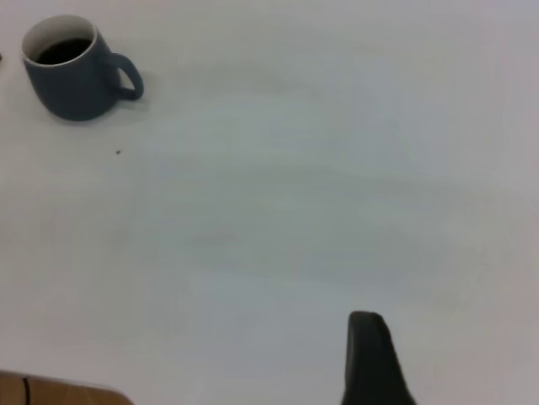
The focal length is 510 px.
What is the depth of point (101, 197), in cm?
53.6
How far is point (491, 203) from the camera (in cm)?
53.2
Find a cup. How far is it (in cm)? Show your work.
Location: (72, 85)
Edges: (32, 85), (110, 51)
Span in pixels = sqrt((110 - 32)**2 + (85 - 51)**2) = 85 px
Physical span ~ 9.0 cm
Depth = focal length * physical span / span in pixels = 510 * 9.0 / 85 = 54.0 cm
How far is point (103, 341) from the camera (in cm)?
46.4
